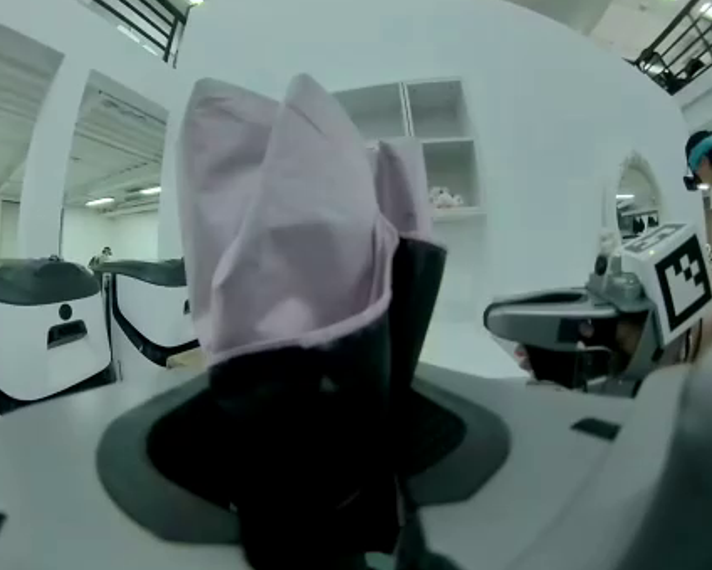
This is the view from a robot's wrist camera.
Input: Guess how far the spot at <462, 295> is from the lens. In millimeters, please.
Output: 1273 mm.
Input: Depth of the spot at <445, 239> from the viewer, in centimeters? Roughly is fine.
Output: 125 cm.
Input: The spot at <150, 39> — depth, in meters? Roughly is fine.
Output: 1.08 m.
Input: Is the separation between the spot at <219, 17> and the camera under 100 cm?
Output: No.
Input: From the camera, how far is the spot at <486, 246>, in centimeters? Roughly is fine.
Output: 108 cm.
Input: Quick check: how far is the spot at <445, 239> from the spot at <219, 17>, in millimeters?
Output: 2576 mm.
